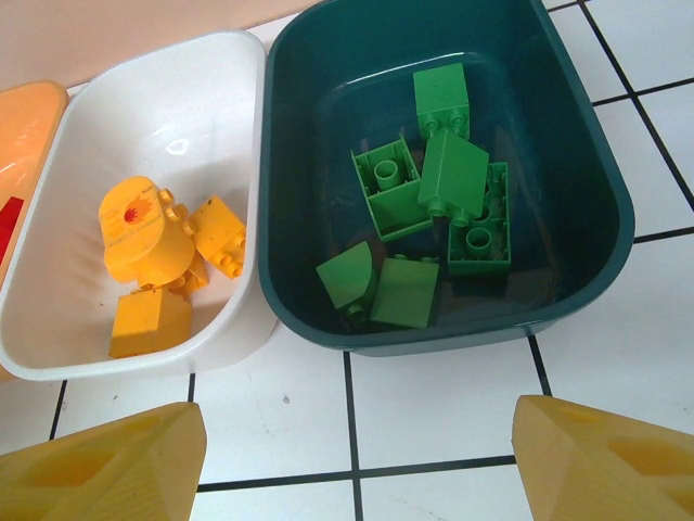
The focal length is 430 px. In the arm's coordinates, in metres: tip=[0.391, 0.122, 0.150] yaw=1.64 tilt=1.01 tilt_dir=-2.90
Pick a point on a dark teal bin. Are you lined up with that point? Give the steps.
Dark teal bin: at (325, 65)
Spot straight below the gripper: (430, 472)
Offset right in the picture ≈ -0.042 m
Offset up in the picture ≈ 0.269 m
Picture right, in the arm's axes = (cos(yaw), sin(yaw)) = (cos(1.64), sin(1.64)) = (-0.069, 0.998)
Picture up, in the arm's axes = (-sin(yaw), cos(yaw)) = (-0.998, -0.069)
Move = offset right * picture right + offset up * picture up = -0.042 * (-0.069, 0.998) + 0.269 * (-0.998, -0.069) = (-0.266, -0.060) m
Goal = tip + move = (0.391, 0.122) + (-0.266, -0.060) = (0.125, 0.062) m
Distance to move = sqrt((-0.266)^2 + (-0.060)^2) = 0.273 m
Lined up (within 0.02 m)? 0.273 >= 0.02, so no
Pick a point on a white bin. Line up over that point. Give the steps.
White bin: at (195, 98)
Spot straight below the gripper: (430, 472)
Offset right in the picture ≈ -0.156 m
Offset up in the picture ≈ 0.278 m
Picture right, in the arm's axes = (cos(yaw), sin(yaw)) = (cos(1.64), sin(1.64)) = (-0.069, 0.998)
Picture up, in the arm's axes = (-sin(yaw), cos(yaw)) = (-0.998, -0.069)
Move = offset right * picture right + offset up * picture up = -0.156 * (-0.069, 0.998) + 0.278 * (-0.998, -0.069) = (-0.267, -0.175) m
Goal = tip + move = (0.391, 0.122) + (-0.267, -0.175) = (0.124, -0.053) m
Distance to move = sqrt((-0.267)^2 + (-0.175)^2) = 0.319 m
Lined up before the move (within 0.02 m)? 0.319 >= 0.02, so no
